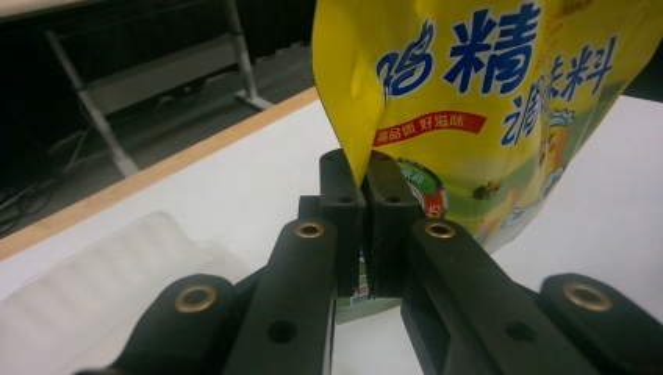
Q1. Need the farther of point (304, 230) and point (285, 142) from the camera.
A1. point (285, 142)

Q2. How far is point (413, 103) located from point (285, 142)?
A2. approximately 0.363 metres

Q3. Work out which of point (244, 207) and point (194, 133) is closer to the camera.
A3. point (244, 207)

Q4. What's the camera's distance to point (413, 103)?
A4. approximately 0.095 metres

Q5. Kindly provide the distance between point (304, 230) and point (283, 86).
A5. approximately 2.128 metres

Q6. depth of point (283, 86)
A6. approximately 2.088 metres

Q7. Is point (177, 57) less than 0.8 metres from the camera?
A7. no

Q8. Q: distance between point (244, 207) and point (177, 57)?
A8. approximately 1.530 metres

